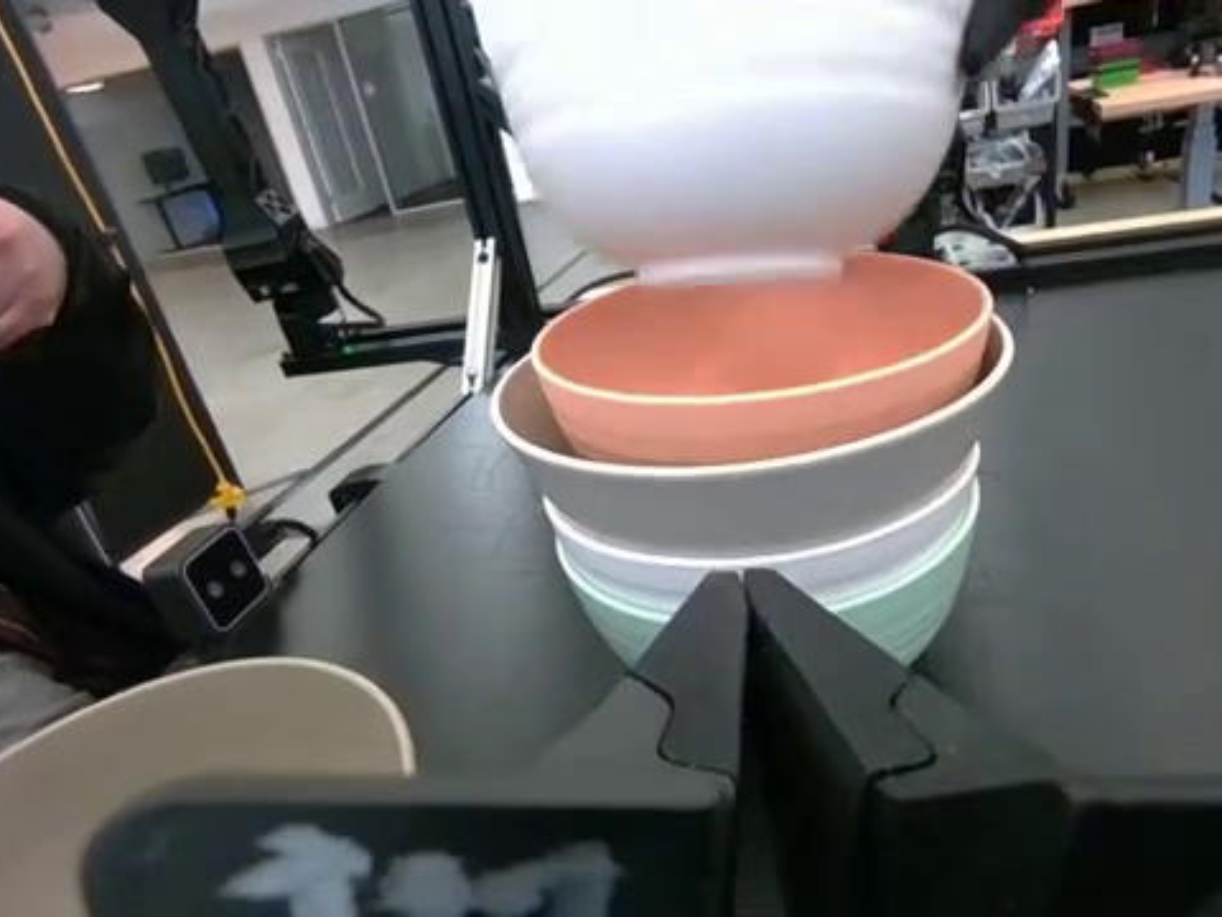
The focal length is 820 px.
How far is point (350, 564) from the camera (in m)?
0.469
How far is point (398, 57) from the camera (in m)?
4.672
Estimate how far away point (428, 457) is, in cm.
58.8
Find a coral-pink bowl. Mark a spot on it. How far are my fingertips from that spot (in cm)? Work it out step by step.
Where the fingertips would meet: pixel (738, 601), depth ≈ 10.9 cm
Coral-pink bowl: pixel (770, 362), depth ≈ 30.7 cm
Ahead = object depth - fingertip depth = 30.7 - 10.9 = 19.8 cm
Right of the fingertips ≈ 3.1 cm
Down from the fingertips ≈ -5.5 cm
Distance = sqrt(ahead^2 + right^2 + down^2) = sqrt(19.8^2 + 3.1^2 + (-5.5)^2) = 20.8 cm
